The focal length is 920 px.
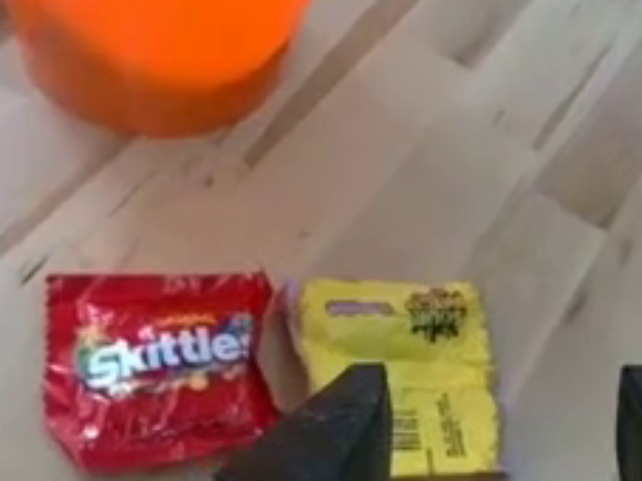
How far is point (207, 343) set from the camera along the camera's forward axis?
314 millimetres

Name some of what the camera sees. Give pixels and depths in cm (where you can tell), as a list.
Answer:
- yellow packet [403,374]
- red packet [162,363]: 30.8 cm

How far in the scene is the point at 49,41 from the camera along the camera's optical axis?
34.1 centimetres

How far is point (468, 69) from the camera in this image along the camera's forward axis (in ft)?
1.40

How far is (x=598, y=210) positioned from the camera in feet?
1.27

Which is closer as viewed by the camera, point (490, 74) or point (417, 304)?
point (417, 304)

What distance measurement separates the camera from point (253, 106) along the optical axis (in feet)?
1.27

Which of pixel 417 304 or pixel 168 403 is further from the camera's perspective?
pixel 417 304

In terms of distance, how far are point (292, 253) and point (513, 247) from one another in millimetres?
90

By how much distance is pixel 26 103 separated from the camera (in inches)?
14.81

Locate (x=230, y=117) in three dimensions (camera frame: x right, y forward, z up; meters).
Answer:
(-0.035, 0.379, 0.050)

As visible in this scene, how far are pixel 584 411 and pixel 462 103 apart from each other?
0.501ft

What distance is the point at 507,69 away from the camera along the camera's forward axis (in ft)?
1.41

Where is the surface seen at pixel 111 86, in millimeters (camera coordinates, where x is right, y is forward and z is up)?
(-76, 349, 57)

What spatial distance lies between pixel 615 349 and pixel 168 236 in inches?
6.97

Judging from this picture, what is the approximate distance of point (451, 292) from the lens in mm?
340

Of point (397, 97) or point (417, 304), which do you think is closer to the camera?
point (417, 304)

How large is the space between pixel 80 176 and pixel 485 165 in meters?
0.17
